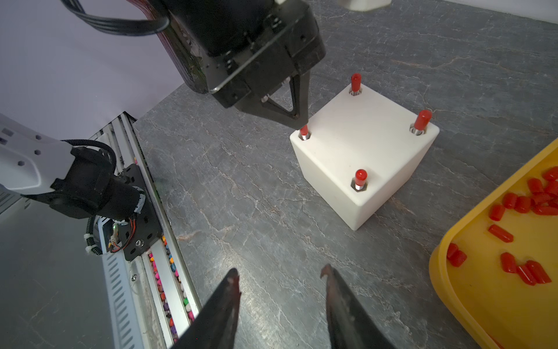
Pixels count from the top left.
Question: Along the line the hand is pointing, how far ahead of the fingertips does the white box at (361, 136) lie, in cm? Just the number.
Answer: 13.6

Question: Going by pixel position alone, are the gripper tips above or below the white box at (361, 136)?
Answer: below

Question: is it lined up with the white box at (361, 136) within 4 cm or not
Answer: no

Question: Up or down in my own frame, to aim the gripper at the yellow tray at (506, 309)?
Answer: down

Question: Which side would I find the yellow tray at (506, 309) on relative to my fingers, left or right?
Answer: right

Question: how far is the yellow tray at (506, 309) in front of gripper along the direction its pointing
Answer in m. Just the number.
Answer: 0.057

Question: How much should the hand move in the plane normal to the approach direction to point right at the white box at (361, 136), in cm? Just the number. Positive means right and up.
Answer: [8.3, 2.6]

